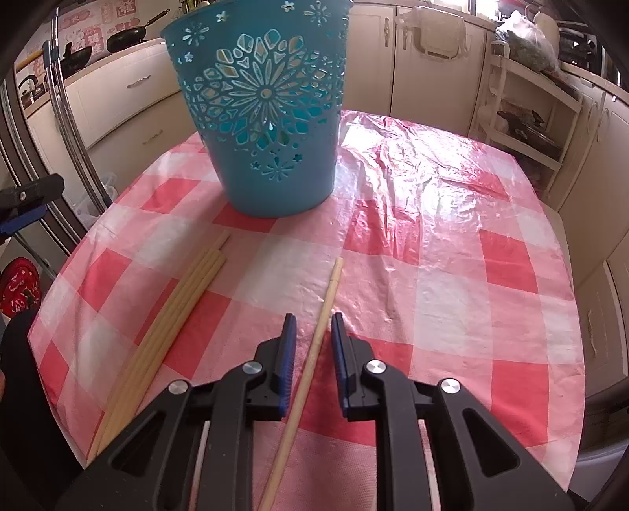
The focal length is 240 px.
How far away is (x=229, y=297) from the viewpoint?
0.466ft

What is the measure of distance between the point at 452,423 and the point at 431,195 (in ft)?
0.63

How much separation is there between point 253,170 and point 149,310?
119 millimetres

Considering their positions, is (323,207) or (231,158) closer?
(231,158)

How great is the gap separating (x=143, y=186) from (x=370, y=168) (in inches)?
10.47

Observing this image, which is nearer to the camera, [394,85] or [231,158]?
[231,158]

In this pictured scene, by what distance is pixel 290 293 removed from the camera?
14.3 cm

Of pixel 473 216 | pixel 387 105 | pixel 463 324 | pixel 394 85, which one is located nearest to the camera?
pixel 463 324

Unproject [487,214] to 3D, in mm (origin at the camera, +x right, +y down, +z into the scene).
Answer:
(159, -45, 178)

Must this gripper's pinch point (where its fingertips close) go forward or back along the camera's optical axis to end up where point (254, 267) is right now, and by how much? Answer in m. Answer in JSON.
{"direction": "forward", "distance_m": 0.026}

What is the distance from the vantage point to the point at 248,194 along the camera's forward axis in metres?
0.17

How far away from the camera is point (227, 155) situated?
0.452 feet

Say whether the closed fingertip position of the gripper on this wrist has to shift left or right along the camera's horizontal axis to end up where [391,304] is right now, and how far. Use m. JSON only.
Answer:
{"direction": "right", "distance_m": 0.044}

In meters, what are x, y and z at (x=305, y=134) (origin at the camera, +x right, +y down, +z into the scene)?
(-0.005, -0.079, 0.133)

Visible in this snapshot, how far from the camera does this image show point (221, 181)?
0.17 m

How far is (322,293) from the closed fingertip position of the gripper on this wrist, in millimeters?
23

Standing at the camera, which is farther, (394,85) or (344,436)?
(394,85)

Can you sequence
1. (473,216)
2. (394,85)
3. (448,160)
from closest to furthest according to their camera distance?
1. (473,216)
2. (448,160)
3. (394,85)

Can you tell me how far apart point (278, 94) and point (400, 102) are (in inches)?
39.95

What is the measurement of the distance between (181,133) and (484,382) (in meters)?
1.57

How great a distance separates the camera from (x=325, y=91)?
0.381 ft

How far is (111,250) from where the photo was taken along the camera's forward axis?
17.2 cm

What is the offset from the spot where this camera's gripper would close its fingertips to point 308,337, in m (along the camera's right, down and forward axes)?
(-0.004, 0.003, -0.004)

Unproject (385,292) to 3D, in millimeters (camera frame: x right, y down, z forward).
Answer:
(42, 17, 139)

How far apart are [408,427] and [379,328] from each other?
7.7cm

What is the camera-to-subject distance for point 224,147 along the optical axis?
0.434 feet

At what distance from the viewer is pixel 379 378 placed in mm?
70
